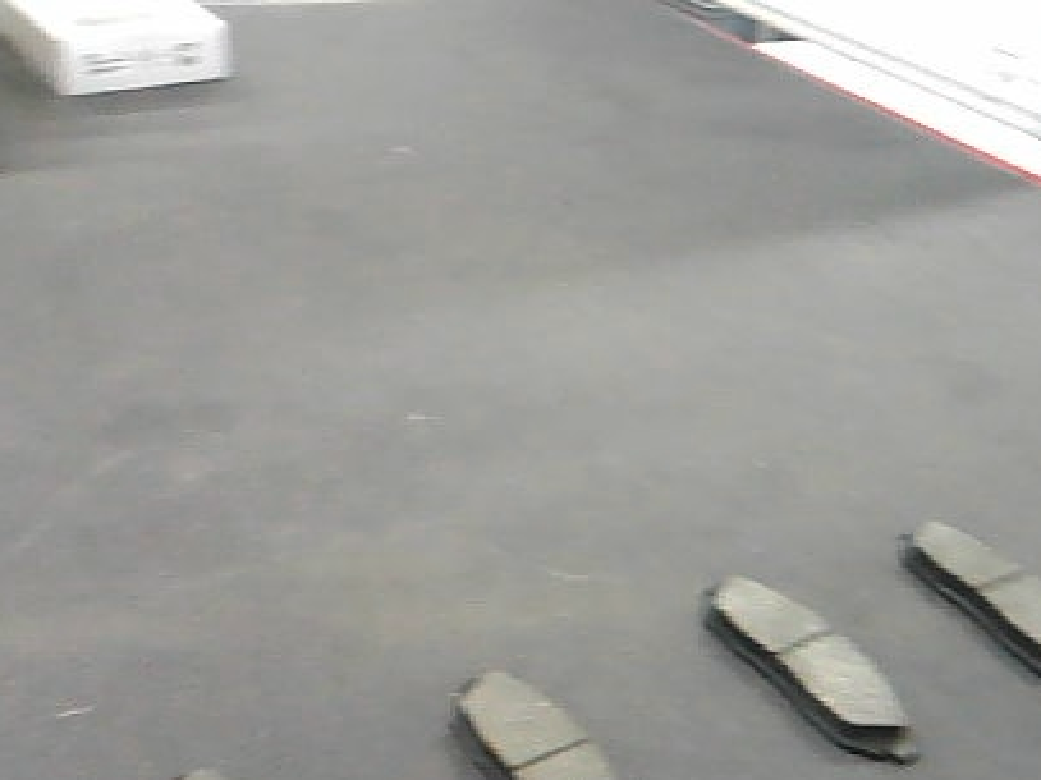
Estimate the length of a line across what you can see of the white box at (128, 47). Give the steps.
Physical size ≈ 18.9 cm
Edge pixels: (14, 47), (228, 47)
Size in pixels = 228 − 14 = 214 px
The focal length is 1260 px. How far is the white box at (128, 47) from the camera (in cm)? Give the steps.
Distance = focal length × physical size / size in pixels = 1260 × 18.9 / 214 = 111.3 cm
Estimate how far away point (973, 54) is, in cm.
111.2
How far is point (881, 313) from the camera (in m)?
0.80
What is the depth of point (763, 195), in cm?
96.5
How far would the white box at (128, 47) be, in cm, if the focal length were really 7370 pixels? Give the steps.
Distance = focal length × physical size / size in pixels = 7370 × 18.9 / 214 = 650.9 cm
